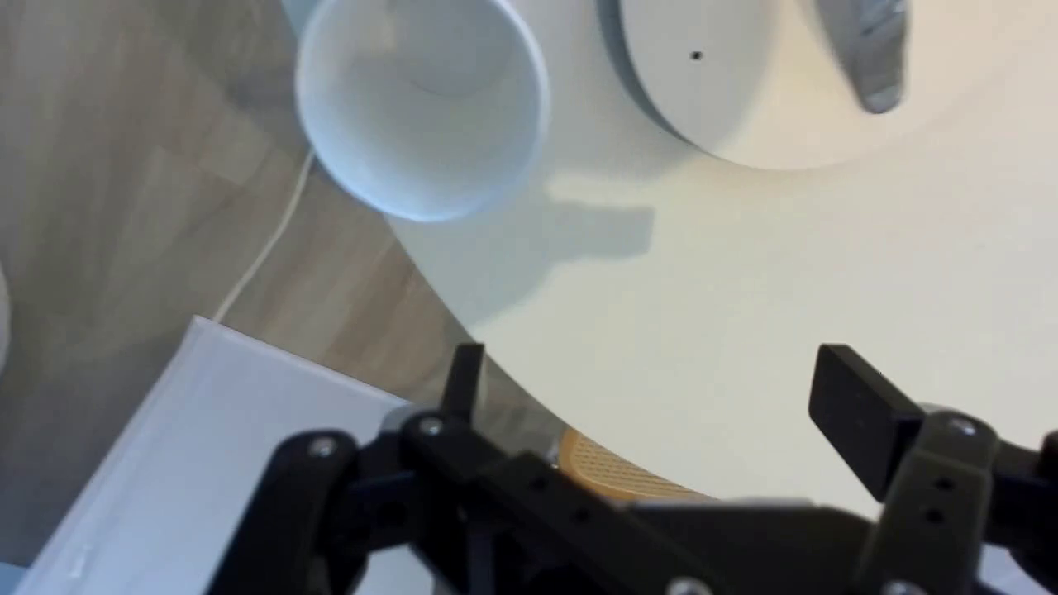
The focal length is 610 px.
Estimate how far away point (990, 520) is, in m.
0.114
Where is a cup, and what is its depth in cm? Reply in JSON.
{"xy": [424, 93], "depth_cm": 32.4}
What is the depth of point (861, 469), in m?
0.136
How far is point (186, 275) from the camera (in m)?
1.251
